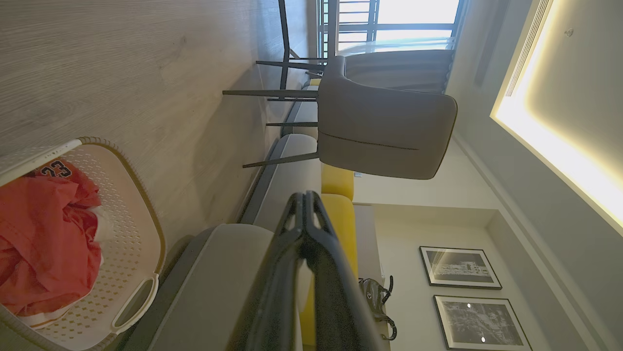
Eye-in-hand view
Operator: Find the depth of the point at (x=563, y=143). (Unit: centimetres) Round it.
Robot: About 189 centimetres
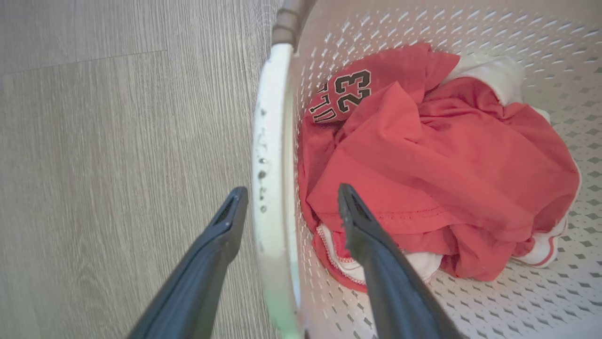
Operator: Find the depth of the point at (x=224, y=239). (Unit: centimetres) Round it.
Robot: About 8 centimetres
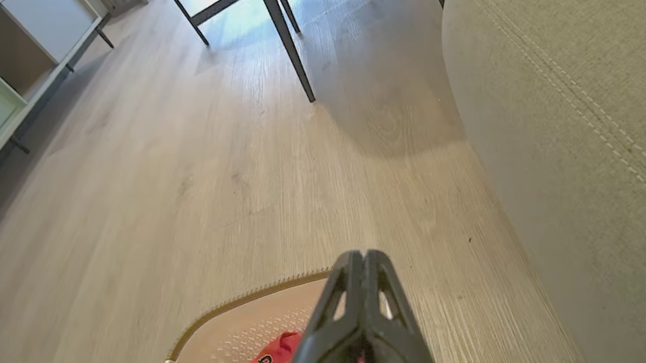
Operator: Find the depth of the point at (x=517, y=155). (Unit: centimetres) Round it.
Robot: About 35 centimetres
